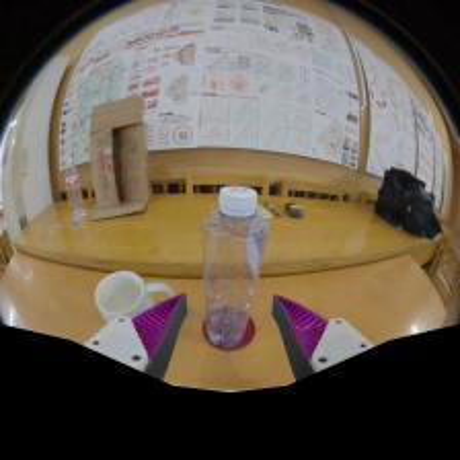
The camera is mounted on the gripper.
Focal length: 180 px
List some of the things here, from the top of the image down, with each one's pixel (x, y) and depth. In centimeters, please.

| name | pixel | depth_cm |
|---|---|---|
| cardboard box | [118, 144] | 49.2 |
| clear plastic bottle | [235, 239] | 14.4 |
| white mug | [126, 294] | 23.7 |
| dark red coaster | [247, 337] | 25.7 |

